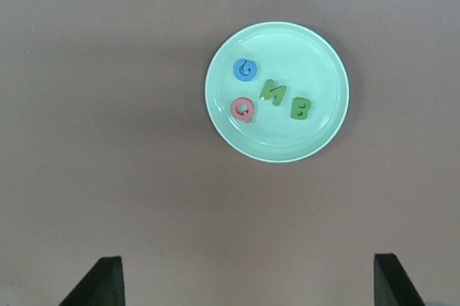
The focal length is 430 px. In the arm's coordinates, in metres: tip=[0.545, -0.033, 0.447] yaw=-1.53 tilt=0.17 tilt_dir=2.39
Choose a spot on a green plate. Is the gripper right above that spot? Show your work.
Green plate: at (278, 89)
Going straight down, the gripper lands at: (303, 76)
Error right in the picture ~ -0.036 m
Error up in the picture ~ -0.020 m
Picture right, in the arm's axes = (cos(yaw), sin(yaw)) = (cos(-1.53), sin(-1.53)) = (0.041, -0.999)
Picture up, in the arm's axes = (-sin(yaw), cos(yaw)) = (0.999, 0.041)
Move = error right * picture right + error up * picture up = -0.036 * (0.041, -0.999) + (-0.020) * (0.999, 0.041) = (-0.021, 0.035) m
New position = tip + move = (0.545, -0.033) + (-0.021, 0.035) = (0.524, 0.002) m
Distance to move = sqrt((-0.021)**2 + 0.035**2) = 0.041 m
Lined up (within 0.02 m)? 0.041 >= 0.02, so no
